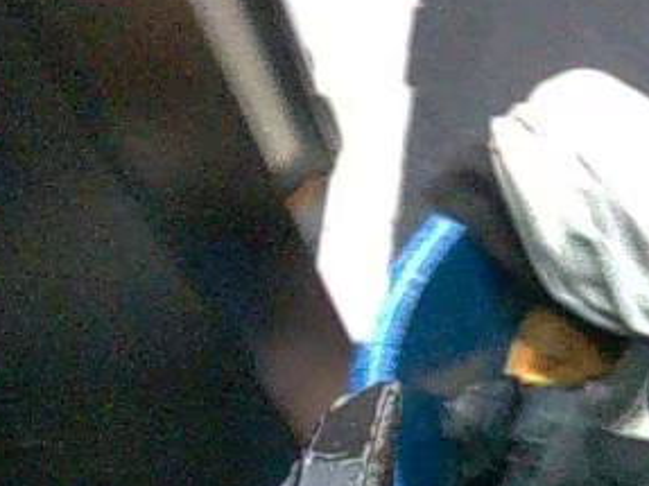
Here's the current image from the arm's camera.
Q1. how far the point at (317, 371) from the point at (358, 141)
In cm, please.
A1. 82.4

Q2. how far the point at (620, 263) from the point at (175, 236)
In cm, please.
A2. 18.3

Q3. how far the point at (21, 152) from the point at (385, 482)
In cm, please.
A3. 14.9

